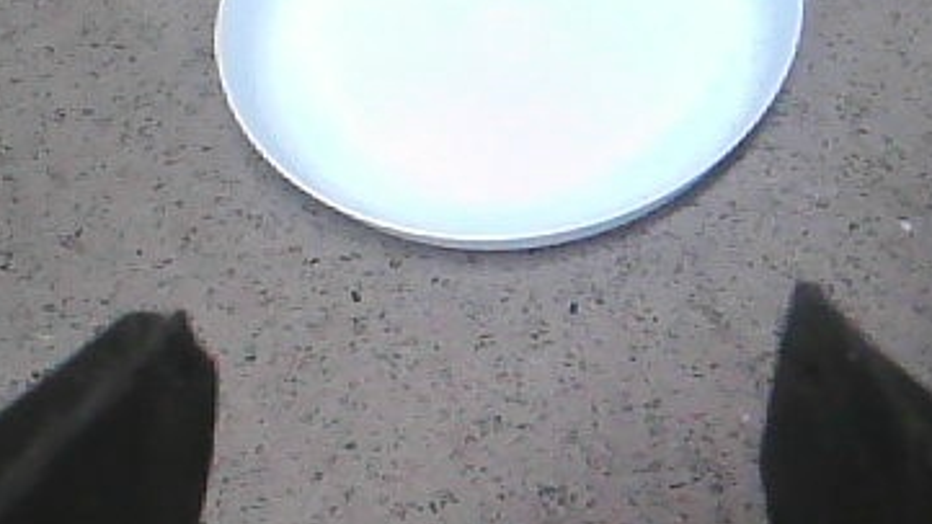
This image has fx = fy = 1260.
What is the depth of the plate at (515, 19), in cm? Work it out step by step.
Actual size ≈ 18.2 cm
Opposite edges: (218, 24), (799, 24)
Size in the image = 799 − 218 = 581 px
Distance from the camera = focal length × actual size ÷ size in the image = 1260 × 18.2 ÷ 581 = 39.5 cm
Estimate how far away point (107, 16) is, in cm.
43.8
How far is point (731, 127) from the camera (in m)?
0.37
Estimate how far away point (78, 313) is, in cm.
36.5
